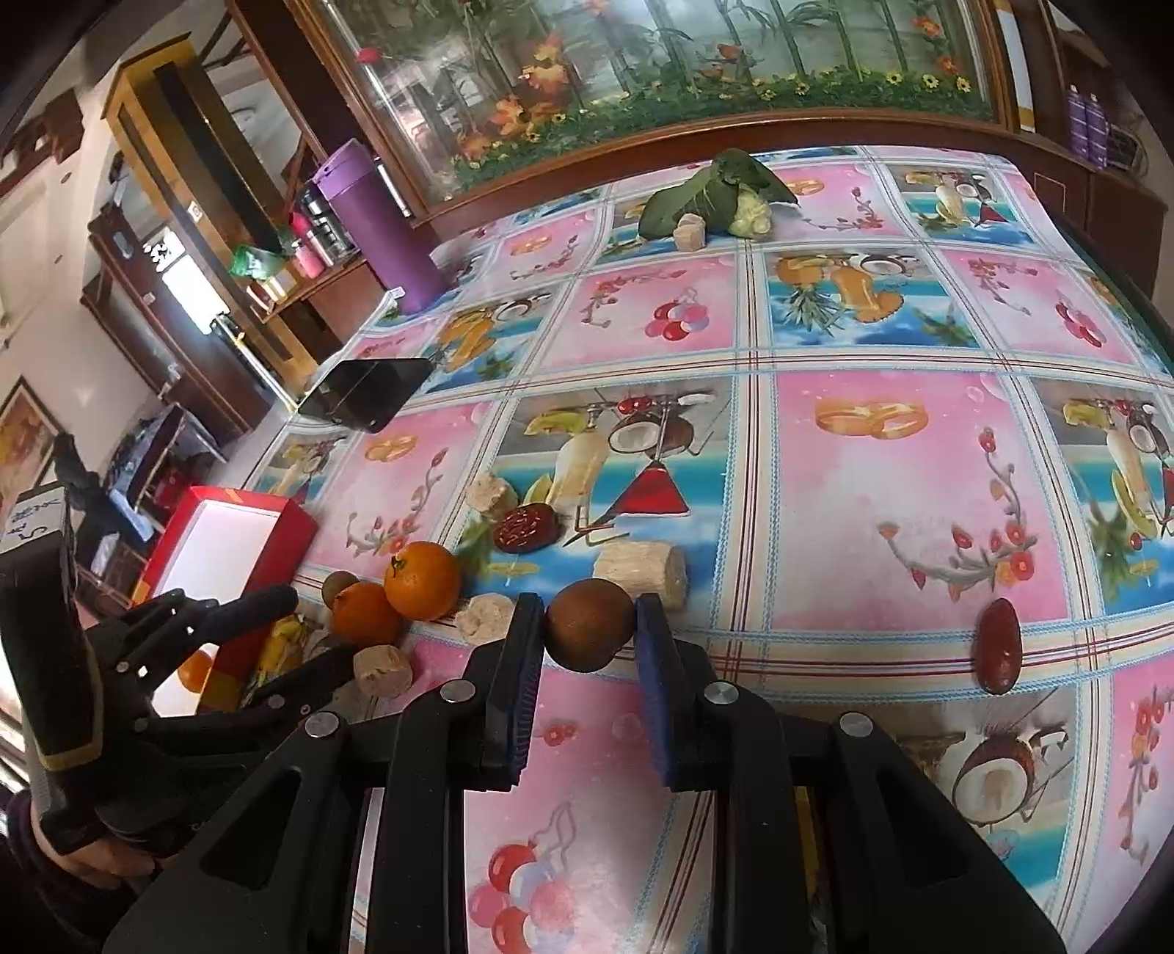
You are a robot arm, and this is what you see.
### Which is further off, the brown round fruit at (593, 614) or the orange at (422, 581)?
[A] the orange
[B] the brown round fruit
A

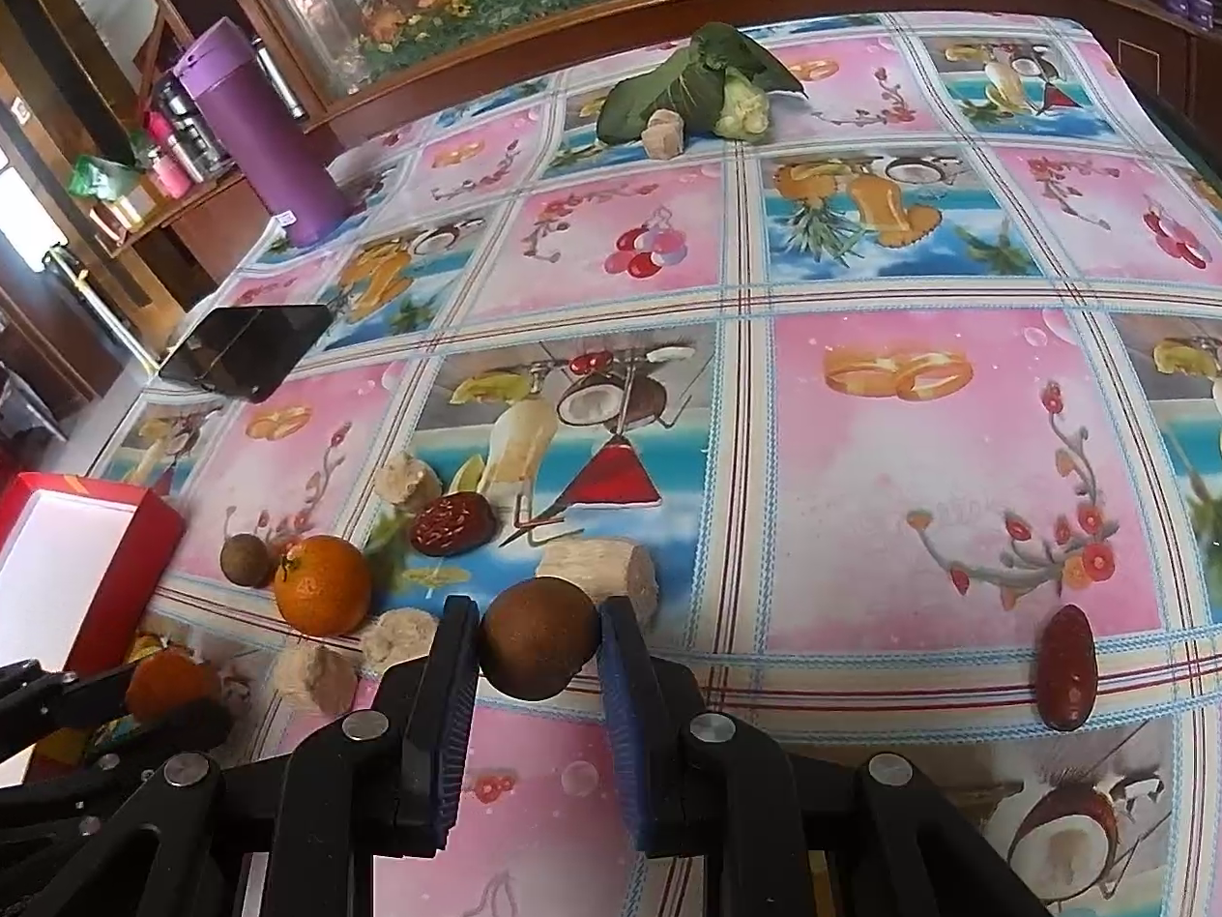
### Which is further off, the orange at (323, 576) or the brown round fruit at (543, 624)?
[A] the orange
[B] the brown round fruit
A

